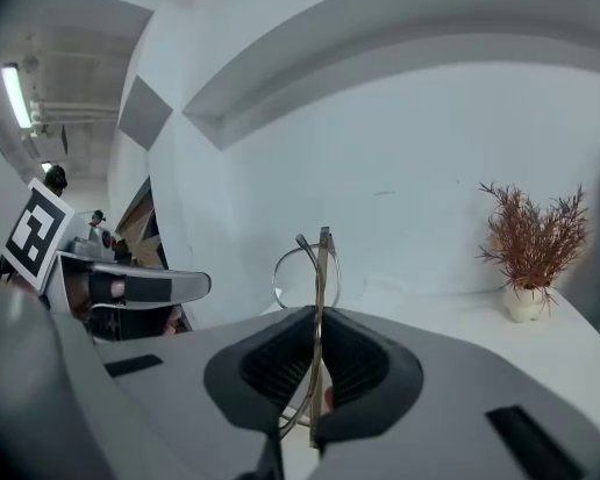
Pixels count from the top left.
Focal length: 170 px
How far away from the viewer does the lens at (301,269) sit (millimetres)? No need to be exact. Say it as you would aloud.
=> five hundred seventy-six millimetres
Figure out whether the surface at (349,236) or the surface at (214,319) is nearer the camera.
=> the surface at (349,236)
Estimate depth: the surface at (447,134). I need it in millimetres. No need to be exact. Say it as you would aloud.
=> two hundred fifty-seven millimetres
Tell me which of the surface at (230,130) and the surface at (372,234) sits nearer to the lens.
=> the surface at (372,234)
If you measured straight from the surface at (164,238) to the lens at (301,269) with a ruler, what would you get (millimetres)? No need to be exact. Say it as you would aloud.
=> six hundred forty-four millimetres
